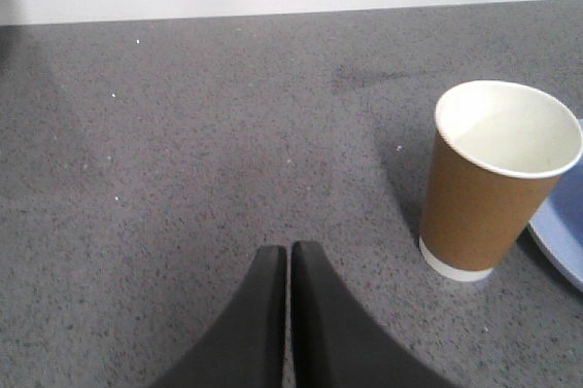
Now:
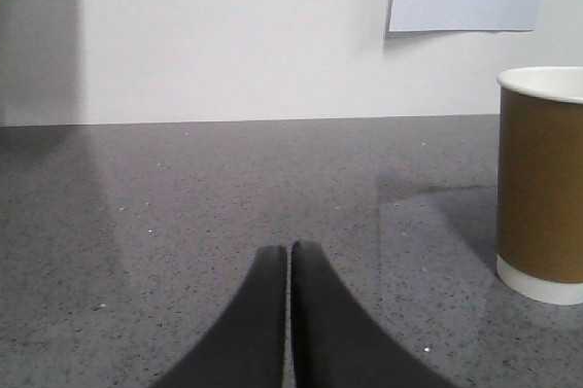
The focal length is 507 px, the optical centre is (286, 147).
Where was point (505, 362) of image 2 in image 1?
[411, 346]
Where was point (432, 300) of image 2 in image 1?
[362, 279]
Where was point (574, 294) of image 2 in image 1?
[474, 276]
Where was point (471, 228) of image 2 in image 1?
[405, 187]
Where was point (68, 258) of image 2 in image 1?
[45, 238]
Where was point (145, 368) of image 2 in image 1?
[132, 368]
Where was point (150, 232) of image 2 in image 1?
[117, 199]
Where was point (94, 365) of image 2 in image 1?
[89, 364]
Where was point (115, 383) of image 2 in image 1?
[109, 382]
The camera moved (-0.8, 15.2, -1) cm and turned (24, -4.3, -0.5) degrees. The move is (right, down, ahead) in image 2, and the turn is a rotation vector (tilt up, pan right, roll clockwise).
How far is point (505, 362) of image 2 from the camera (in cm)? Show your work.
In image 1: (411, 346)
Lens distortion: small
Without the rotation = (411, 346) rotated by (-24, 4.3, 0.5) degrees = (499, 675)
Disparity in y = 675 - 362 = 313 px
Pixels from centre = 675 - 147 = 528 px
Depth = (focal length * move down - pixels from centre * move ahead) / disparity = (507 * 15.2 - 528 * (-1)) / 313 = (7706.4 - (-528)) / 313 = 8234.4 / 313 = 26.3 cm
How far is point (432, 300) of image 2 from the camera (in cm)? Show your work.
In image 1: (362, 279)
Lens distortion: small
Without the rotation = (362, 279) rotated by (-24, 4.3, 0.5) degrees = (423, 558)
Disparity in y = 558 - 300 = 258 px
Pixels from centre = 558 - 147 = 411 px
Depth = (focal length * move down - pixels from centre * move ahead) / disparity = (507 * 15.2 - 411 * (-1)) / 258 = (7706.4 - (-411)) / 258 = 8117.4 / 258 = 31.5 cm
